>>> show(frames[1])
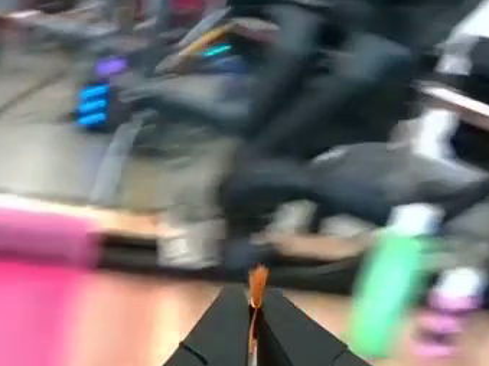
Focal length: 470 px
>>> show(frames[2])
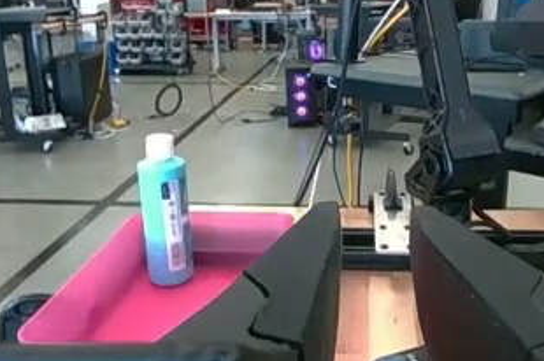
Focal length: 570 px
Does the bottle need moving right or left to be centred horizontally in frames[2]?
Right.
